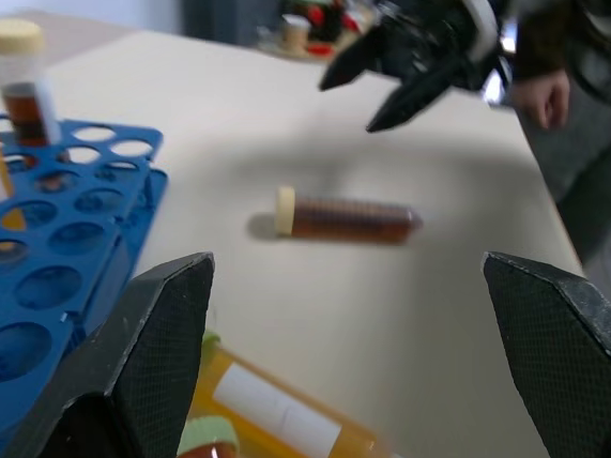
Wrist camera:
Input: From where the camera sits, does the yellow tube seen at [276, 416] lie nearer than the brown tube seen at [339, 218]?
1) Yes 2) No
Output: 1) Yes
Input: Quick check: how far is the point at [382, 212] from the brown tube seen at [339, 218]?
1) 1.9 centimeters 2) 3.2 centimeters
Output: 2) 3.2 centimeters
Input: Which one is deeper in the image, the point at [257, 456] or the point at [24, 181]?
1) the point at [257, 456] 2) the point at [24, 181]
Output: 2) the point at [24, 181]
Input: Camera distance of the point at [83, 317]?
1) 10.2 centimeters 2) 19.2 centimeters 3) 2.9 centimeters 4) 5.4 centimeters
Output: 2) 19.2 centimeters
